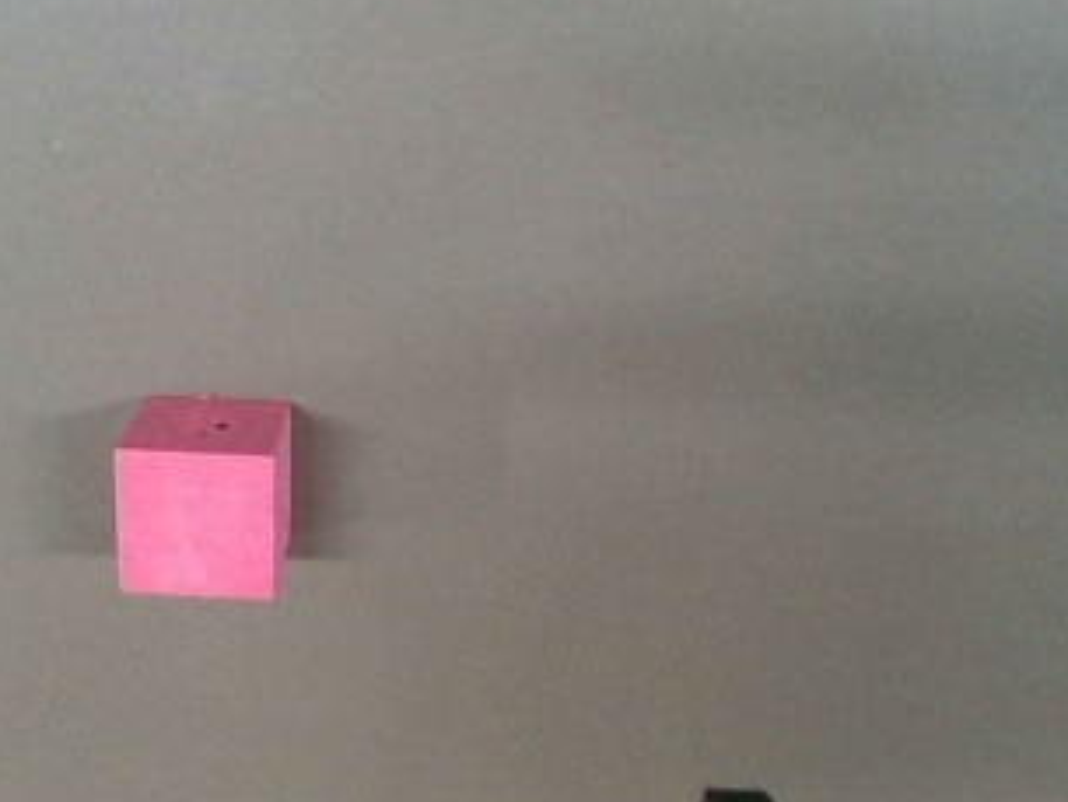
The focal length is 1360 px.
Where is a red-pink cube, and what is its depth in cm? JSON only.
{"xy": [201, 457], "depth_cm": 50.0}
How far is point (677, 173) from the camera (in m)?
0.521
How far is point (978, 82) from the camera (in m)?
0.508
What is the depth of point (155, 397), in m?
0.553
